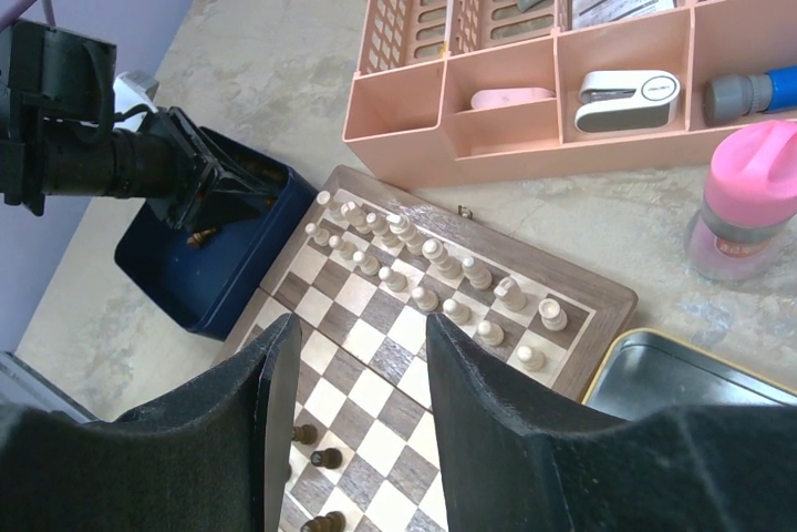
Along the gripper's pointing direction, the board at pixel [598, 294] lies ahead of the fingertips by 0.11 m.
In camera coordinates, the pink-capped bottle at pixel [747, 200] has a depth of 0.22 m.
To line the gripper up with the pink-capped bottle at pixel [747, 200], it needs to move 0.18 m to the right.
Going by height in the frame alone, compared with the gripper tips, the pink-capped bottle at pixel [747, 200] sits higher.
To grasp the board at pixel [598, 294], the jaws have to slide right.
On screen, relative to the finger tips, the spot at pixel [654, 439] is lower.
